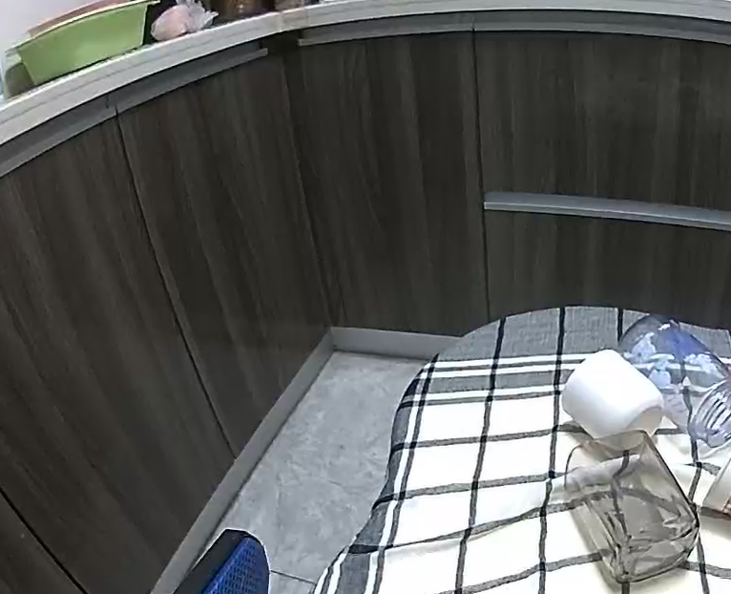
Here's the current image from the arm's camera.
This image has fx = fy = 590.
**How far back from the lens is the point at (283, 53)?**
Roughly 111.1 cm from the viewpoint.

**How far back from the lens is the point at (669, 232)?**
Roughly 97.2 cm from the viewpoint.

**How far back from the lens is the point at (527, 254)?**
Roughly 112.2 cm from the viewpoint.

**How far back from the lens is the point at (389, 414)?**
Roughly 127.3 cm from the viewpoint.

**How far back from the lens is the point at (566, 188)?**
Roughly 102.4 cm from the viewpoint.

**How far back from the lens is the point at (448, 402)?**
Roughly 53.5 cm from the viewpoint.

